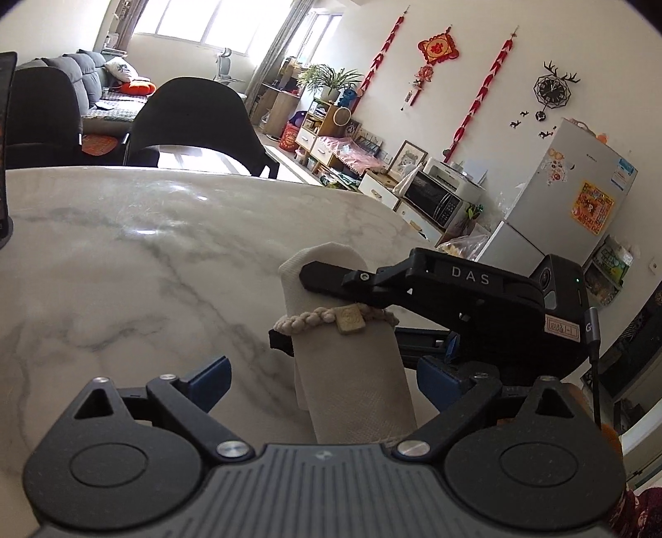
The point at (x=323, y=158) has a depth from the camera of 10 feet.
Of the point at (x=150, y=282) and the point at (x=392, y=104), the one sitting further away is the point at (x=392, y=104).
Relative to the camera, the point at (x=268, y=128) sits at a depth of 13 feet.
